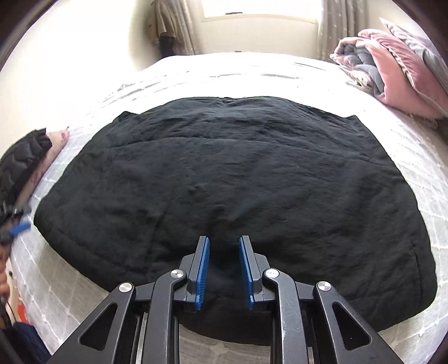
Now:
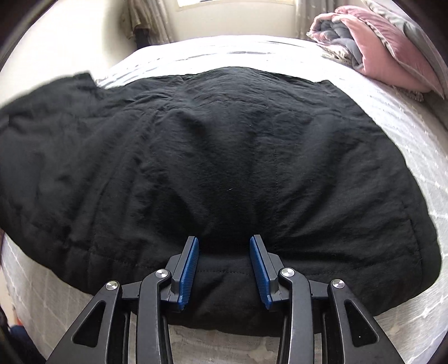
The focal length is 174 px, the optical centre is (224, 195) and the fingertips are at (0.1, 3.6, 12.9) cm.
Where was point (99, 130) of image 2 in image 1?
[147, 160]
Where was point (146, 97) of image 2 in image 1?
[189, 120]
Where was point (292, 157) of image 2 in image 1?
[333, 197]
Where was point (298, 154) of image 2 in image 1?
[337, 195]
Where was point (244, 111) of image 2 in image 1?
[290, 154]
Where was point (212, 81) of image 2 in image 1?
[256, 111]
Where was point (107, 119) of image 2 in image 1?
[152, 144]
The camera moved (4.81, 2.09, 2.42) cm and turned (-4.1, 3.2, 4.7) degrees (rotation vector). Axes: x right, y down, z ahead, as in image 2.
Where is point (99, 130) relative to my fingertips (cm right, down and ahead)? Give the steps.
In image 1: (147, 160)
Lens distortion: too large to triangulate
Depth ≈ 17.2 cm
Right of the camera ≈ -16.4 cm
Down from the camera ≈ -8.5 cm
Offset = (right, down, depth) - fingertips = (-16.4, -8.5, 17.2) - (0.1, 3.6, 12.9) = (-16.5, -12.1, 4.3) cm
Between the fingers? no
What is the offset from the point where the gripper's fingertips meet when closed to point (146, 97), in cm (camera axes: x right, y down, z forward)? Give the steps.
In image 1: (189, 120)
Lens distortion: too large to triangulate
Depth ≈ 21.5 cm
Right of the camera ≈ -11.9 cm
Down from the camera ≈ -14.9 cm
Offset = (right, down, depth) - fingertips = (-11.9, -14.9, 21.5) - (0.1, 3.6, 12.9) = (-12.0, -18.5, 8.6) cm
Between the fingers? no
